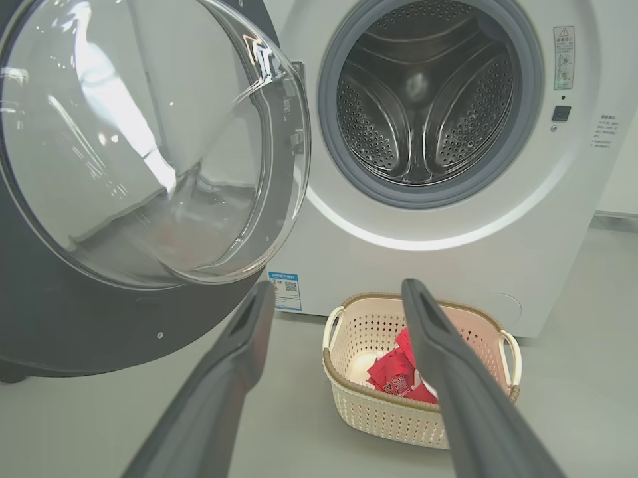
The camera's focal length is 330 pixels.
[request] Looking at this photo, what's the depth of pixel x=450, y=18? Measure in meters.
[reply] I'd say 0.448 m.
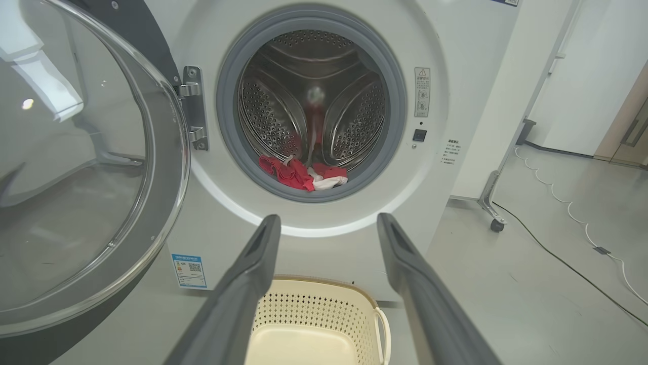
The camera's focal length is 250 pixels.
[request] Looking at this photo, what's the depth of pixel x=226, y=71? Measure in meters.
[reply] I'd say 0.369 m.
